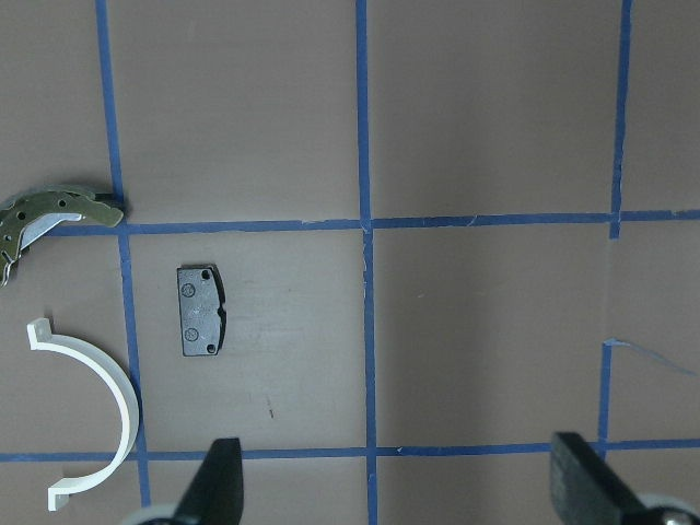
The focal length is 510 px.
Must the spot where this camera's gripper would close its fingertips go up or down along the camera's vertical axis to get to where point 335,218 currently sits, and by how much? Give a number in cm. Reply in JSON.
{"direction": "up", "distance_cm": 10.1}

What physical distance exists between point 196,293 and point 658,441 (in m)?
0.499

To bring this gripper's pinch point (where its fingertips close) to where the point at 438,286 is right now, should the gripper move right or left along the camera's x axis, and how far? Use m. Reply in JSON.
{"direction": "right", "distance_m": 0.071}

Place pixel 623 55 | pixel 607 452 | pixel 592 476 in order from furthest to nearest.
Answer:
pixel 607 452 → pixel 623 55 → pixel 592 476

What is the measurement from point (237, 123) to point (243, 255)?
0.413 feet

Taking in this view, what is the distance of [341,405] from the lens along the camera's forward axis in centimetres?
52.0

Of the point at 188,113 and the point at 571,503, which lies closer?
the point at 571,503

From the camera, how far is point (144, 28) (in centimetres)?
46.2

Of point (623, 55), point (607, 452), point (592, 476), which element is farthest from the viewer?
point (607, 452)

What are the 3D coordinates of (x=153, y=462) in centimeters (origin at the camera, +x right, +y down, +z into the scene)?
(-21.1, 21.1, 53.0)

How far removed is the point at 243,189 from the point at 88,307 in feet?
0.646

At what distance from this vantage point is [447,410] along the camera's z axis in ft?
1.710

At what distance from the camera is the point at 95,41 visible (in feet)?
1.521

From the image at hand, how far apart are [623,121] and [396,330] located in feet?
0.965

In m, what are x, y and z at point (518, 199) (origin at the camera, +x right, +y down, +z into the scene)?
(0.158, -0.060, 0.488)

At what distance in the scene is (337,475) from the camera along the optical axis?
53.2 cm

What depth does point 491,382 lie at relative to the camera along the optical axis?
0.517 metres

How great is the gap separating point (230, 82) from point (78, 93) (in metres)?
0.143

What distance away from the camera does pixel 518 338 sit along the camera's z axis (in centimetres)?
51.0

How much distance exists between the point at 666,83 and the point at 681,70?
1.8cm

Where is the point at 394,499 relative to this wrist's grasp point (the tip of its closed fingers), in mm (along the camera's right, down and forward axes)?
(30, 194, 376)

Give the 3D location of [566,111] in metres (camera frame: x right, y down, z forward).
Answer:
(0.198, -0.142, 0.475)

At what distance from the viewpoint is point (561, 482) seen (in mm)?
138

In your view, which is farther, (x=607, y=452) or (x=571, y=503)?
(x=607, y=452)

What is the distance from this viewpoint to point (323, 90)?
1.546ft

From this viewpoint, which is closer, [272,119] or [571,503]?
[571,503]

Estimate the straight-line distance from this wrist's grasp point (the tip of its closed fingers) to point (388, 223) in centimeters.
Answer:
34.5
